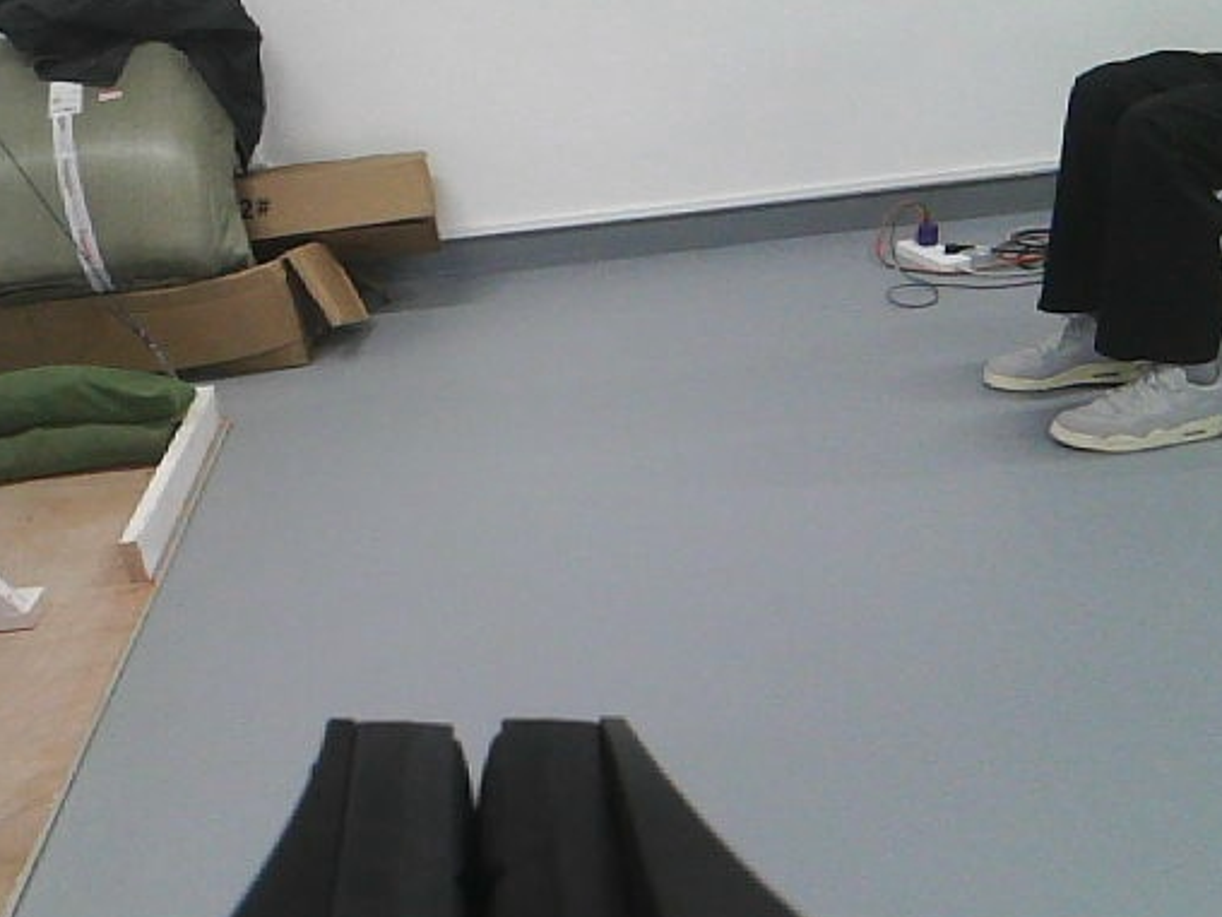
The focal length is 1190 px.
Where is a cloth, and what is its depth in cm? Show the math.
Position in the image: (1153, 121)
Opposite edges: (1126, 356), (1168, 51)
Apparent size = √((1168 − 1126)² + (356 − 51)²) = 308 px
Physical size ≈ 49.8 cm
Depth = focal length × physical size / apparent size = 1190 × 49.8 / 308 = 192.4 cm
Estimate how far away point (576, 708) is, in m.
1.513
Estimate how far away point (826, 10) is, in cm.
292.3
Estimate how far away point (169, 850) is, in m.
1.411
